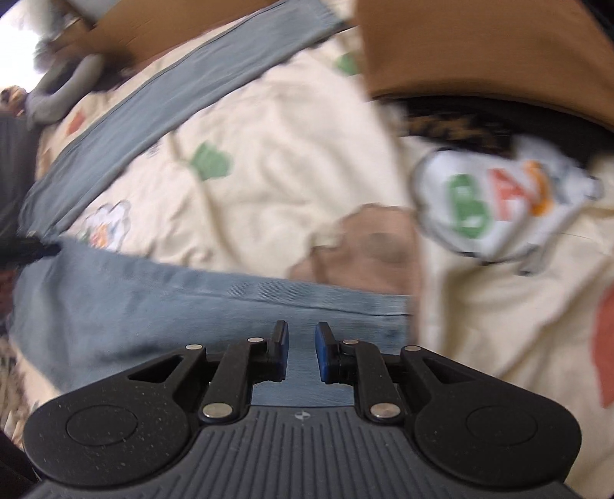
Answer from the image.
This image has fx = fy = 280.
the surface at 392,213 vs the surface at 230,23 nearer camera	the surface at 392,213
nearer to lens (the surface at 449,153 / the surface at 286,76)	the surface at 449,153
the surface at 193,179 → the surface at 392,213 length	0.198 m
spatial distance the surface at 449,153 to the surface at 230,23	0.512 m
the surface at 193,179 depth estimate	0.267 m
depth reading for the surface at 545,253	0.140 m
